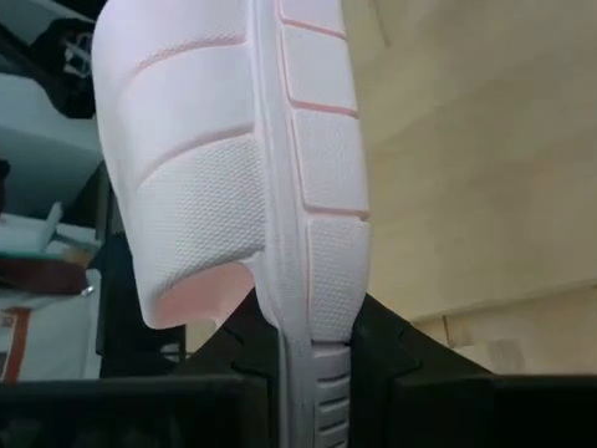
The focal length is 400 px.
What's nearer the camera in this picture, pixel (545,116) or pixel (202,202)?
I'd say pixel (202,202).
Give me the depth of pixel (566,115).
22.0 centimeters, roughly.
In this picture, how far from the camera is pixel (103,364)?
86.9 centimeters or so.
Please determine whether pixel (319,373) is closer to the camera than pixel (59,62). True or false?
True.
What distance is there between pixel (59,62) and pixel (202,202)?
It's about 91.0 centimeters.
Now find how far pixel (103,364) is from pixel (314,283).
Best guess: 94.7 centimeters.
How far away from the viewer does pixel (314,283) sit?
It's roughly 8.2 centimeters from the lens.
